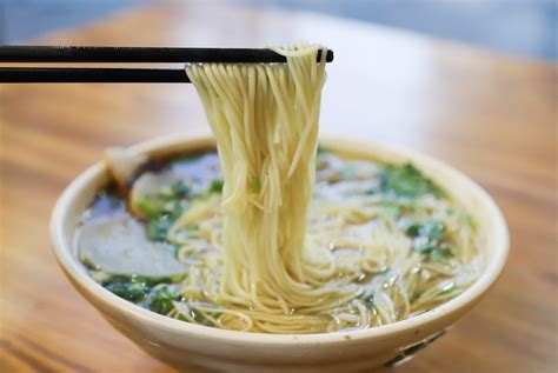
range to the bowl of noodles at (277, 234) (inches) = 18
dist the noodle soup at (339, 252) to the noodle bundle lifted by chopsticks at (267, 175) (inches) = 3
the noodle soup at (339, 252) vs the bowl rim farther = noodle soup
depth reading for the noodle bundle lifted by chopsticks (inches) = 18
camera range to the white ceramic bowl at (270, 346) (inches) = 16
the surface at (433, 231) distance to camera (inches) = 20
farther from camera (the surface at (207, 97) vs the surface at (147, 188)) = surface at (147, 188)
